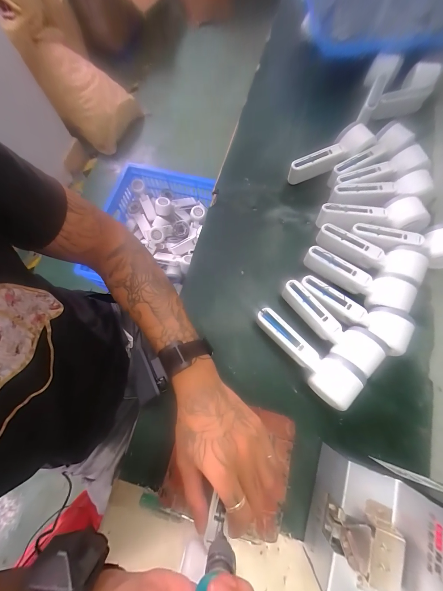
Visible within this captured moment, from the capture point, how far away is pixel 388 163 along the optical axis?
0.41 metres

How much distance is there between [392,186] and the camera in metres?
0.40

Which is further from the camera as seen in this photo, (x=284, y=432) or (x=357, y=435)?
(x=357, y=435)

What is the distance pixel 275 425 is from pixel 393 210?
1.237 ft

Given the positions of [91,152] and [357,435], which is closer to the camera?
[357,435]

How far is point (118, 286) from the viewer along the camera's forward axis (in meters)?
0.32

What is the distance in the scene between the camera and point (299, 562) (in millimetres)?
289

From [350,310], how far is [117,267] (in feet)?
1.09

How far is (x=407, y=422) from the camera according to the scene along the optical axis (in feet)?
1.07

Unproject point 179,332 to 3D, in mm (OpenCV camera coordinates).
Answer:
(-53, 47, 299)

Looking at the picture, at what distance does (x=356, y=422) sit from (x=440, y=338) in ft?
0.61

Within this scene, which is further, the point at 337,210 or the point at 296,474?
the point at 337,210

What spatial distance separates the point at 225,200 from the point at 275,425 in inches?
14.60

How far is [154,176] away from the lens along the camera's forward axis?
805 mm

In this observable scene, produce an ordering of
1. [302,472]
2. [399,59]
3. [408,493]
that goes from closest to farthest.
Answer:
[408,493], [302,472], [399,59]

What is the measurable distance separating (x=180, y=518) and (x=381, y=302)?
1.300 feet

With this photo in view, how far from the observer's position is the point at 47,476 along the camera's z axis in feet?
2.91

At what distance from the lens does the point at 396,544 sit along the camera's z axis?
0.21 meters

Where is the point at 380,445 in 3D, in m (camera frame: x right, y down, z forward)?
(0.223, 0.210, 0.331)

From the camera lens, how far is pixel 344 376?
314mm

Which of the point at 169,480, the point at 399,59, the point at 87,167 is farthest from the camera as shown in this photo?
the point at 87,167

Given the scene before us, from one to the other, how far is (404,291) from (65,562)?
452 millimetres

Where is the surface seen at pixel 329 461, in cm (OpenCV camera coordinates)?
(13.9, 21.2, 30.3)
